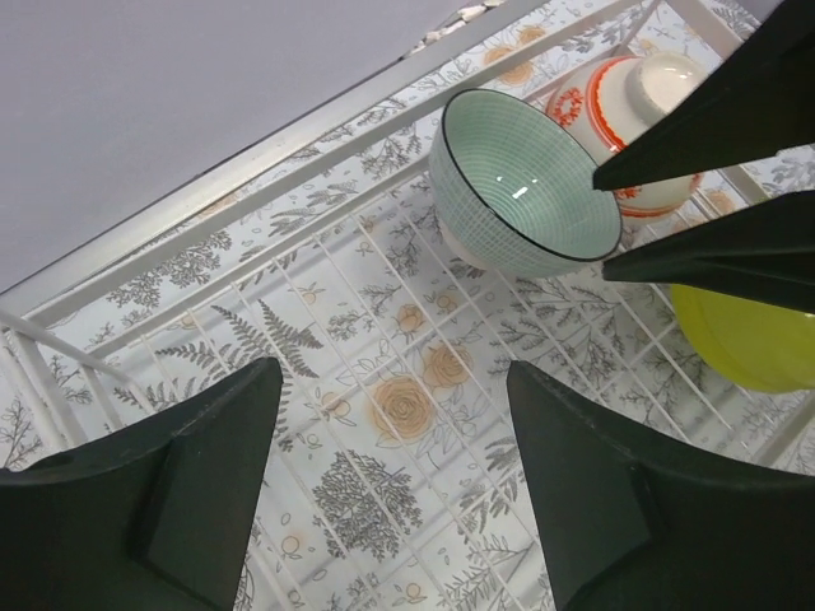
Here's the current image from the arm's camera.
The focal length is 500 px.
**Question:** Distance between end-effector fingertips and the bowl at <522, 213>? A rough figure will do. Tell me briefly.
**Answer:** It's 19 cm.

